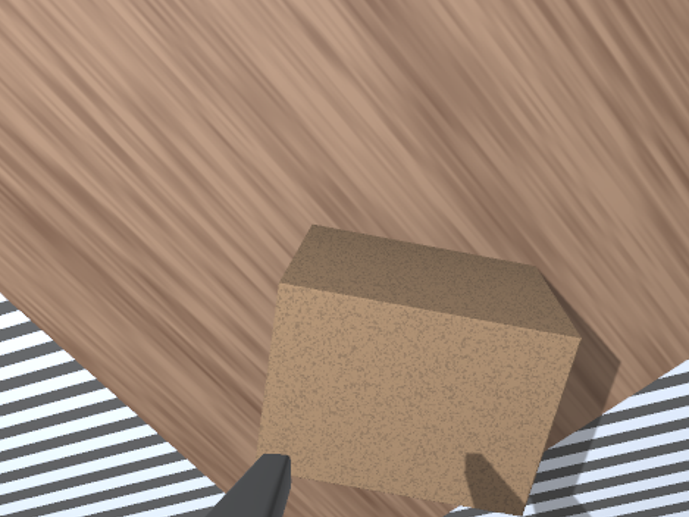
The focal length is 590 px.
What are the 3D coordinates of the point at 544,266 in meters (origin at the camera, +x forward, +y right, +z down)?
(0.288, 0.099, 0.004)

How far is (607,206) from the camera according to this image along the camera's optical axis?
276mm

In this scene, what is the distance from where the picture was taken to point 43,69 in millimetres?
283

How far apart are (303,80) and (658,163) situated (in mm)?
168

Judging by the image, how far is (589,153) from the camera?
27.0 cm

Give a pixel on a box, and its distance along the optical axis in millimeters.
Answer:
(415, 370), 220 millimeters

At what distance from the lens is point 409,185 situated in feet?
0.928

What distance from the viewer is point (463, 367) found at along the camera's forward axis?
21.8cm

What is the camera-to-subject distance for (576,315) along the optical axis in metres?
0.295

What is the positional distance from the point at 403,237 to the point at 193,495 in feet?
0.662

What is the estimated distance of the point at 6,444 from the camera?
0.353m

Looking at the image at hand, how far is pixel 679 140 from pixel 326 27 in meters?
0.167

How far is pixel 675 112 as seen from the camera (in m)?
0.261

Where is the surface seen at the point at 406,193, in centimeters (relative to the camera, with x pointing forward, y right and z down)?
(28.4, 3.0, -3.1)
